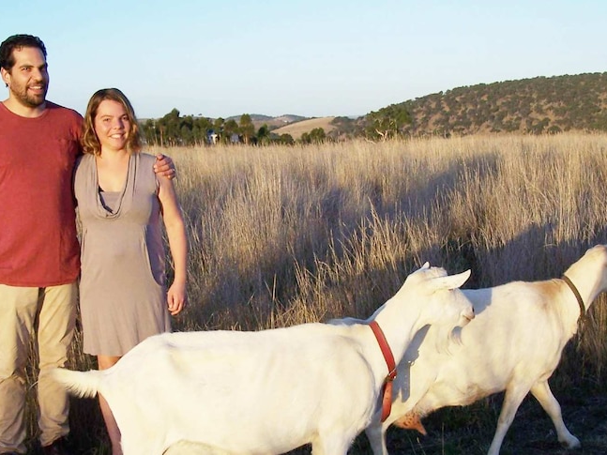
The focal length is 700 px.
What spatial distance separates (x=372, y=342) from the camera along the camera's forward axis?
3.42 meters

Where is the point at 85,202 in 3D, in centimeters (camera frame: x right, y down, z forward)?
(-119, -14, 383)

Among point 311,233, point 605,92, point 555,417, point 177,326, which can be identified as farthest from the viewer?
point 605,92

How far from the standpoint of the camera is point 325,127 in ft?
163

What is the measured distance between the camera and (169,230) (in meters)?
3.99

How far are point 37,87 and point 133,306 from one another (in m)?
1.32

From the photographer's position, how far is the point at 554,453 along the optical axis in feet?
14.9

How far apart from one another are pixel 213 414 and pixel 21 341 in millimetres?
1586

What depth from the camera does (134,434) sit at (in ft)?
10.00

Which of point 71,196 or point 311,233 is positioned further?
point 311,233

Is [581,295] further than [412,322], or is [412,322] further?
[581,295]

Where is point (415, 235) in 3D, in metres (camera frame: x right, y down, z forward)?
(1.12, 0.08, 6.97)

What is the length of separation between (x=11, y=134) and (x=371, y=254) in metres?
3.45

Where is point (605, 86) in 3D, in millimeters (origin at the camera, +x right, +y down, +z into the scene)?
(21871, -10186, 50377)

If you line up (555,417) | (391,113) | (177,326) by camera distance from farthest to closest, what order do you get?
(391,113), (177,326), (555,417)

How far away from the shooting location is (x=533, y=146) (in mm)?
13878

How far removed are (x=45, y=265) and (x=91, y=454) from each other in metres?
1.37

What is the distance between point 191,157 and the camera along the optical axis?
12.8 meters

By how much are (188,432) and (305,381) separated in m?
0.56

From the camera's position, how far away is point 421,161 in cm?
1155

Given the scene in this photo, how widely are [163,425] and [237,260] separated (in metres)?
3.75

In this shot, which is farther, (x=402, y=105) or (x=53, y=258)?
(x=402, y=105)

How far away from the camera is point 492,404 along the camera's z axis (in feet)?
17.2
